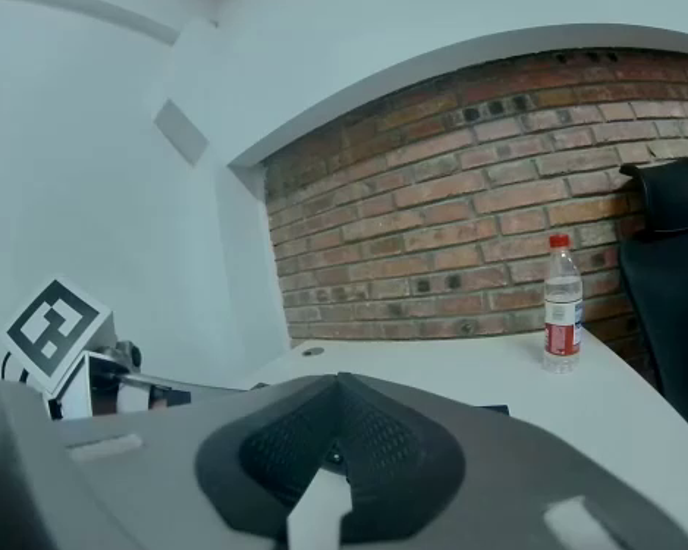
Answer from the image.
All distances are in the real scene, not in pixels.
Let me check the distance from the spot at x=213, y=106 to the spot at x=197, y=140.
18.4 cm
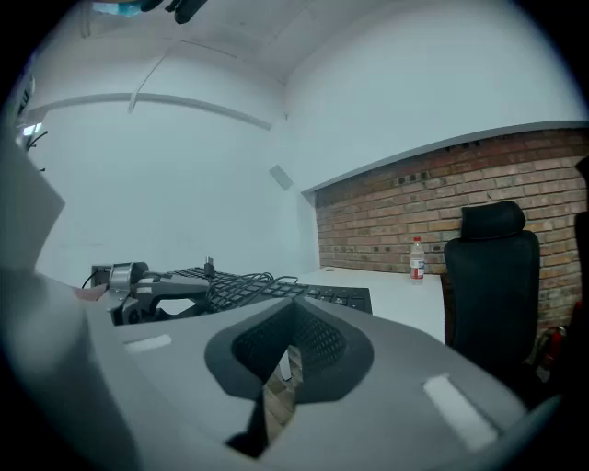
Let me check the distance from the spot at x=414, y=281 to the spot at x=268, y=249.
105.4 cm
